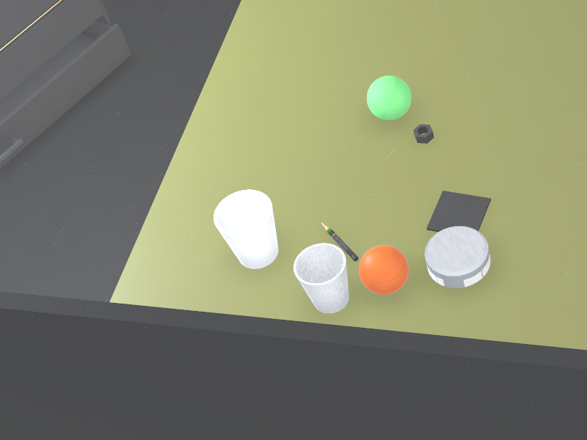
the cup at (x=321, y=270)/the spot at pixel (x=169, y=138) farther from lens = The spot at pixel (x=169, y=138)
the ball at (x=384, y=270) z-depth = 1.73 meters
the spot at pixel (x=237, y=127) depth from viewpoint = 2.06 meters
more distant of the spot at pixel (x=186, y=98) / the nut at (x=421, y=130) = The spot at pixel (x=186, y=98)
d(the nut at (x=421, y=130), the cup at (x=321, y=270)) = 0.30 meters
